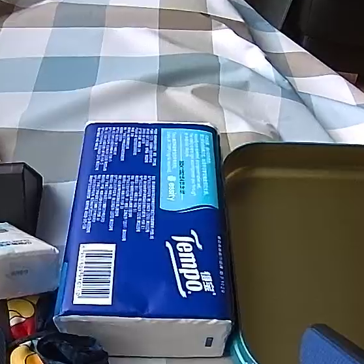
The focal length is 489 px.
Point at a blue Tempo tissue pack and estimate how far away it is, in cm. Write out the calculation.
Location: (150, 234)
Endpoints: (66, 238), (225, 240)
Span in pixels = √((225 - 66)² + (240 - 238)²) = 159 px
Real span ≈ 9.1 cm
Depth = focal length × real span / span in pixels = 489 × 9.1 / 159 = 28.0 cm
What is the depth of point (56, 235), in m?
0.349
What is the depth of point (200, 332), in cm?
26.0
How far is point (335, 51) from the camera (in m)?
1.031
